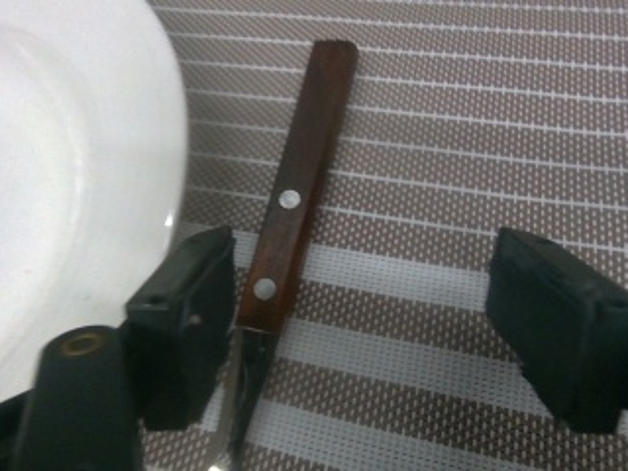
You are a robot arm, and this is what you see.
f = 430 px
distance point (x=505, y=240) to point (x=18, y=252) (centimetres):
14
straight-line distance point (x=228, y=420) to point (x=340, y=50) (centimetres):
12
depth excess of point (x=18, y=252) over point (x=505, y=240) (centimetres):
5
point (x=456, y=103) vs point (x=228, y=420) depth delta (centimetres):
3
distance point (x=530, y=307) to point (x=193, y=297) (centimetres):
6
camera depth of point (x=340, y=50) (centimetres):
14
